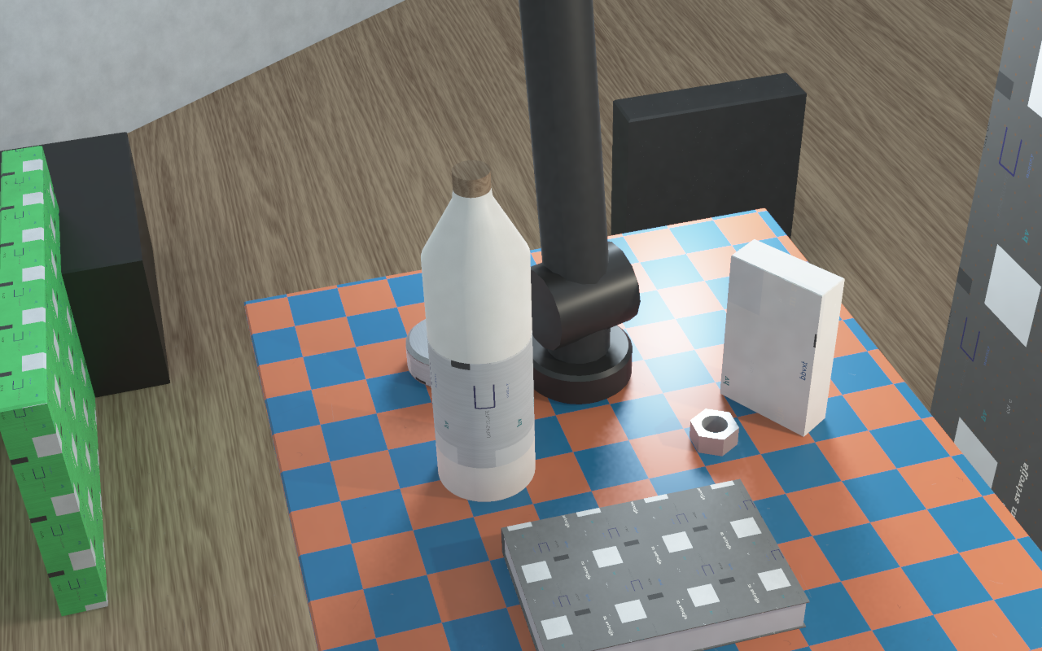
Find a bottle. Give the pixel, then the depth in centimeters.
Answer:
(479, 342), 111.6 centimeters

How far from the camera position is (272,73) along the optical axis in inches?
154.68

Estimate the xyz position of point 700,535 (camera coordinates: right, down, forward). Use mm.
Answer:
(147, 173, 1142)

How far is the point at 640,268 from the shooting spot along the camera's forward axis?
1504 millimetres

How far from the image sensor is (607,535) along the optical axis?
3.759 ft

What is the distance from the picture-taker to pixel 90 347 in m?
2.73

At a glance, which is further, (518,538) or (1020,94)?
(1020,94)

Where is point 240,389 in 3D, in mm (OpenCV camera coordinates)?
(-566, 129, 2810)

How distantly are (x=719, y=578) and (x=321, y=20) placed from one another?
3.24 meters

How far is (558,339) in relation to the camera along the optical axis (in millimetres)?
1274

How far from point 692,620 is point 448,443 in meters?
0.26

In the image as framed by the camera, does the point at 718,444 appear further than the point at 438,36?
No

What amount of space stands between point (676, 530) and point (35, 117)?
8.957 ft

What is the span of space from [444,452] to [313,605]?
6.87 inches

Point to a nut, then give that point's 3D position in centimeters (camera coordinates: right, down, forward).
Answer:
(716, 439), at (17.6, 10.3, 125.2)

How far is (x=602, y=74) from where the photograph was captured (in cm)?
387.6

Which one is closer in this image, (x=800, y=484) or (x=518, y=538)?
(x=518, y=538)

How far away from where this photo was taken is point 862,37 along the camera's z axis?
402.5cm

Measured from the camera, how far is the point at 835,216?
10.720 feet
